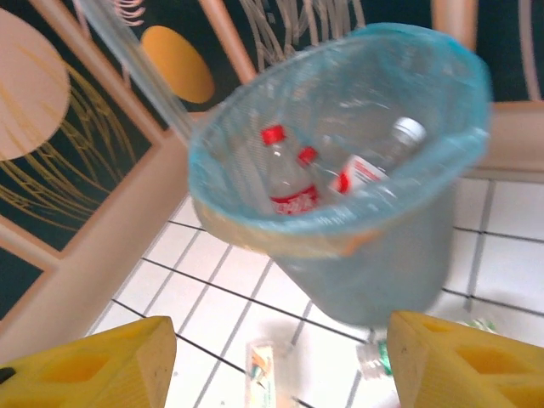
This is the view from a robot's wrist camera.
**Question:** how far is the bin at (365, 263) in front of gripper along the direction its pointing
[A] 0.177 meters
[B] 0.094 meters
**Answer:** A

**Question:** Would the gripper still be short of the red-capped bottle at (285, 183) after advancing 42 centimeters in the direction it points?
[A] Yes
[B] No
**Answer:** B

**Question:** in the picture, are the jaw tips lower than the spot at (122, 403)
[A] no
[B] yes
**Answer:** A

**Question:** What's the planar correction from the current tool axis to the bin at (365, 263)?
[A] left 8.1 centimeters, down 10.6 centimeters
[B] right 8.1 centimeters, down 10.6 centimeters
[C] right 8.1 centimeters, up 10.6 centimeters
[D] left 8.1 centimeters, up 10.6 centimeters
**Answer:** B

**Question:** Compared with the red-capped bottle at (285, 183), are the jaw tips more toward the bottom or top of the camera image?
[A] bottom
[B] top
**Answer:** A

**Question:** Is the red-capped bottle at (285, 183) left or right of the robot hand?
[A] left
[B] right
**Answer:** B

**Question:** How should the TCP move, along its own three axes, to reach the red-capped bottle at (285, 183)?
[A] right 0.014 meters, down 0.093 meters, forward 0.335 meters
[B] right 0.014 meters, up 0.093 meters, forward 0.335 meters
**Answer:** A

